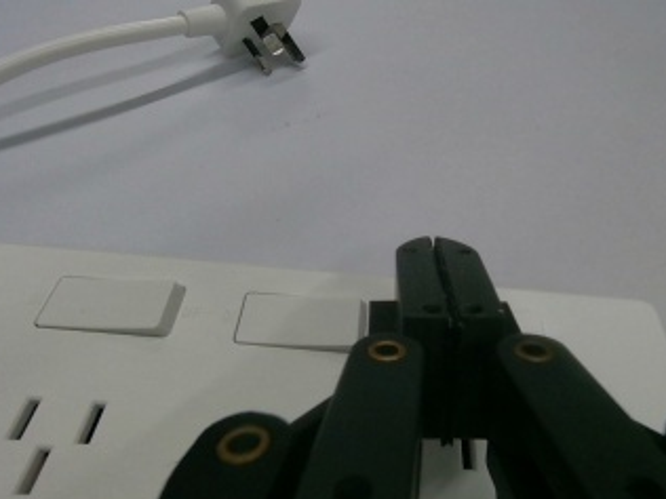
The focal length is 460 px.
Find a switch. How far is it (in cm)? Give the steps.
Position in the image: (104, 306)
Edges: (46, 303), (178, 309)
Span in the image = √((178 − 46)² + (309 − 303)²) = 132 px
Real span ≈ 3.0 cm
Distance from the camera = focal length × real span ÷ span in the image = 460 × 3.0 ÷ 132 = 10.5 cm
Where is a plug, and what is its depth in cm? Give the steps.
Position in the image: (249, 32)
Edges: (216, 37), (291, 37)
Span in the image = 291 − 216 = 75 px
Real span ≈ 3.4 cm
Distance from the camera = focal length × real span ÷ span in the image = 460 × 3.4 ÷ 75 = 20.9 cm
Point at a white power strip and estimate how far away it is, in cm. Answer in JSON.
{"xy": [76, 407], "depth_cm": 9.1}
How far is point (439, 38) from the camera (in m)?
0.251
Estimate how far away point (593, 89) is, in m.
0.234
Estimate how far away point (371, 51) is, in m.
0.236
